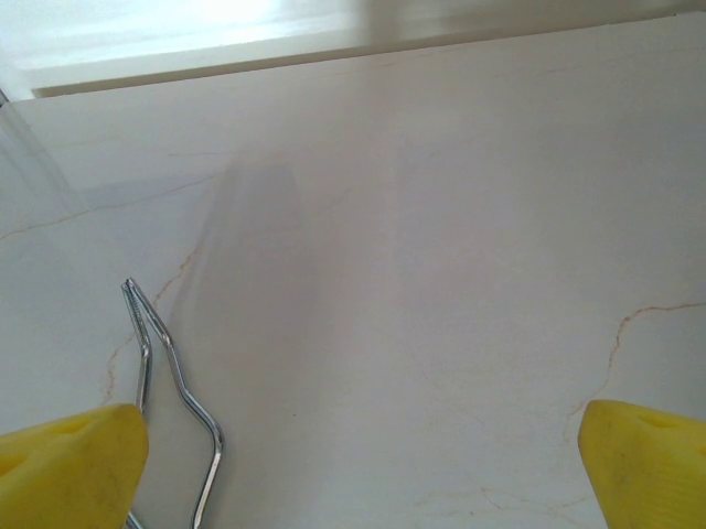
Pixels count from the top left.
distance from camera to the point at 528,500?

It's about 5.6 in away.

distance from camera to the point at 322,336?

It's about 7.6 in away.

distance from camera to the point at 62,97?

It's about 15.4 in away.

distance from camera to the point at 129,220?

It's about 10.3 in away.

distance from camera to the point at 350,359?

It's about 7.3 in away.

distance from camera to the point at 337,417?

It's about 6.6 in away.

